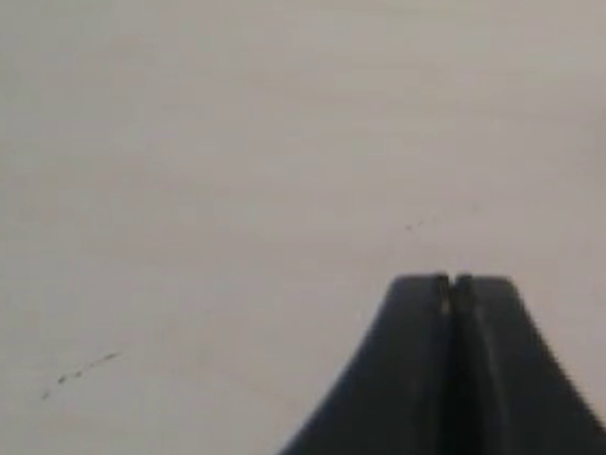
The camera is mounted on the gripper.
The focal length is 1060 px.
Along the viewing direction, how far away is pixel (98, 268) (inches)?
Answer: around 14.3 in
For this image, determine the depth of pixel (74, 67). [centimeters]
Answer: around 44.3 cm
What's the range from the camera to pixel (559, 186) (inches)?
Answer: around 15.3 in
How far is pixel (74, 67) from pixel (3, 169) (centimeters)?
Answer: around 6.3 cm
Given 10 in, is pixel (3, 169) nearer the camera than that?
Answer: no
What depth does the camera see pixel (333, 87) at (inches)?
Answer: around 17.1 in
